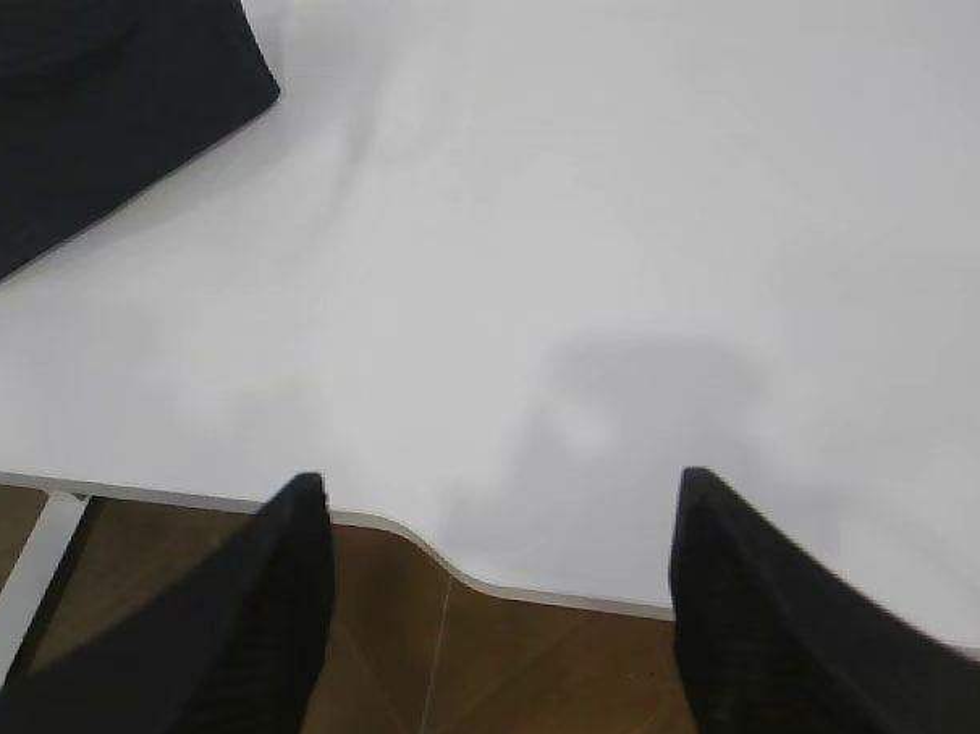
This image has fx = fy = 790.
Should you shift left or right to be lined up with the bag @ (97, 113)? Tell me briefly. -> Left, I think.
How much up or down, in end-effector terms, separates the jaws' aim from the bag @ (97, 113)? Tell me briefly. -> A correction of 14 millimeters up.
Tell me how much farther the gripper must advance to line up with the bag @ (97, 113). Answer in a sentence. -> It's 365 millimeters.
